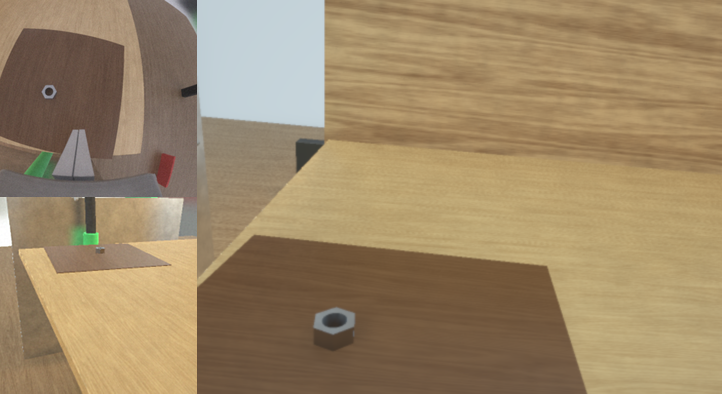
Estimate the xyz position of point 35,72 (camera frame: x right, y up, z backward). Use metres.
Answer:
(-0.198, 0.086, -0.308)

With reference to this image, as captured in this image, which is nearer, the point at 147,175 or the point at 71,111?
the point at 147,175

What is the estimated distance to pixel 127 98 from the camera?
0.374m

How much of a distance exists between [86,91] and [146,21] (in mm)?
2381

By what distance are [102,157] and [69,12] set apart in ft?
1.977

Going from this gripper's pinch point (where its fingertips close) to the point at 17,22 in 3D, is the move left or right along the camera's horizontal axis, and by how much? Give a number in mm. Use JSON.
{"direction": "left", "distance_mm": 332}

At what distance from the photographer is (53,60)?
32.9 centimetres

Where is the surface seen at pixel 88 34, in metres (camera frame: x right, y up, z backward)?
(-0.034, 0.250, -0.383)

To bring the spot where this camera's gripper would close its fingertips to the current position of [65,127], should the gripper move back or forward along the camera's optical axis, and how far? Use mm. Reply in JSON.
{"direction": "forward", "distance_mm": 193}

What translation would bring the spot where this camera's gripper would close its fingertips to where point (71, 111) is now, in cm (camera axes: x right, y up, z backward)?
(-5.9, -0.3, -20.5)

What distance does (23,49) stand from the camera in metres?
0.307

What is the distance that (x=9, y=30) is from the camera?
302mm

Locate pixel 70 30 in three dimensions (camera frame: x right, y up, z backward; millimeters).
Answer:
(-104, 270, -368)

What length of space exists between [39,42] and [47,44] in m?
0.039

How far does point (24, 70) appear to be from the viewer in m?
0.298

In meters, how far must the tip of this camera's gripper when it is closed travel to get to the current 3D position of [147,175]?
0.082

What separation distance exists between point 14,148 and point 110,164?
1.100 m

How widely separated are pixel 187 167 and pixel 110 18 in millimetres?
2747

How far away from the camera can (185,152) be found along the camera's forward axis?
1.484m

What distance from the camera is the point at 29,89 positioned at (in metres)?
0.293

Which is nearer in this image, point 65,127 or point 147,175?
point 147,175

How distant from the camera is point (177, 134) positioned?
146.4cm

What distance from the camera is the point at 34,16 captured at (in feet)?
1.123

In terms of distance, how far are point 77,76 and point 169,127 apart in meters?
1.684
